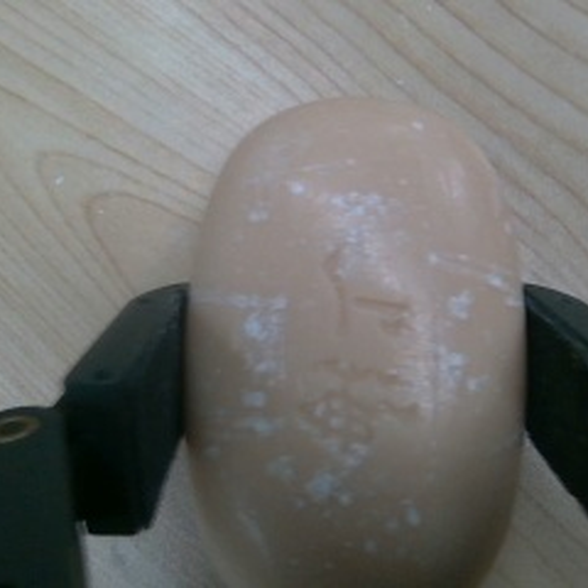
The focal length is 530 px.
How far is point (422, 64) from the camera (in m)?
0.115
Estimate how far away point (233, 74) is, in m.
0.116
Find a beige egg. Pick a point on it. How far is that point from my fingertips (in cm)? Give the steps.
Where the fingertips would meet: pixel (349, 324), depth ≈ 11.2 cm
Beige egg: pixel (356, 331), depth ≈ 7.1 cm
Forward = object depth − fingertip depth = 7.1 − 11.2 = -4.1 cm
Right of the fingertips ≈ -0.2 cm
Down from the fingertips ≈ -0.1 cm
Straight-line distance = √(forward² + right² + down²) = √((-4.1)² + (-0.2)² + (-0.1)²) = 4.1 cm
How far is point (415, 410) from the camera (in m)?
0.069
